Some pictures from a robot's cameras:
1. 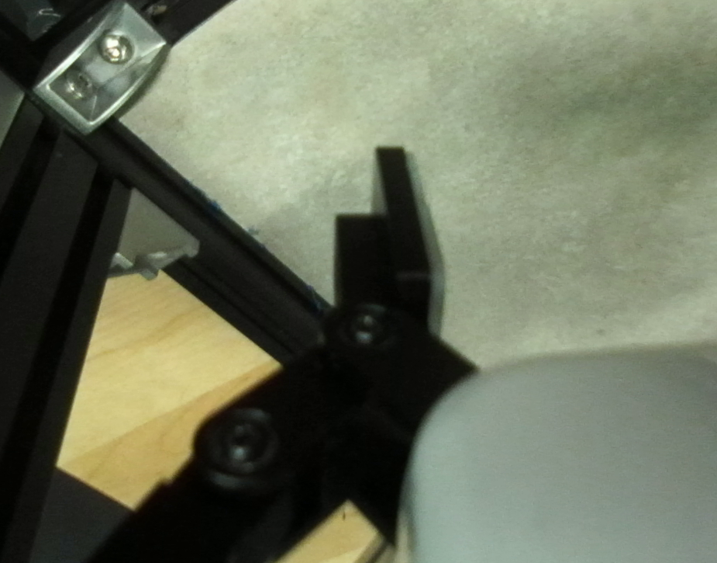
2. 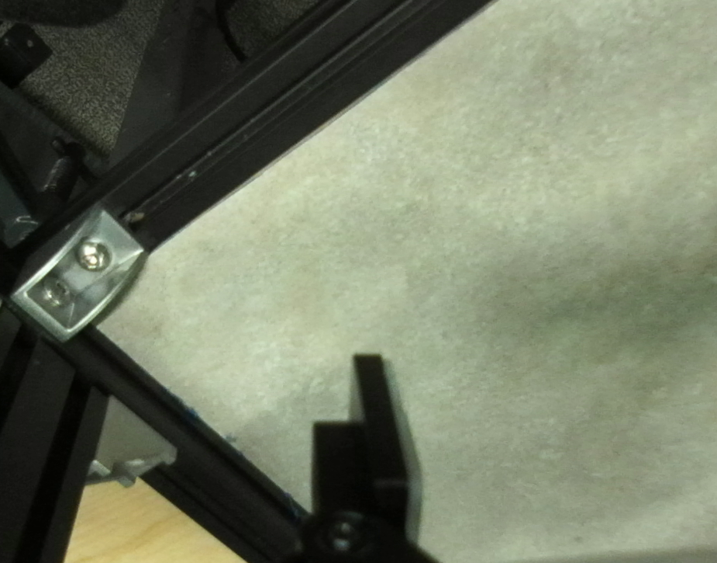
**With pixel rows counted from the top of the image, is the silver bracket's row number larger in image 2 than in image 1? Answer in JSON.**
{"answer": "yes"}

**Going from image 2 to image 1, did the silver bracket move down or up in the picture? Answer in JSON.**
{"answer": "up"}

